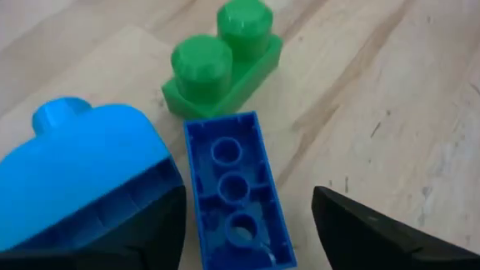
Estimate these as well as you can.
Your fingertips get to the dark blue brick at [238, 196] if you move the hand 0.6 centimetres left, 0.3 centimetres up and 0.5 centimetres back.
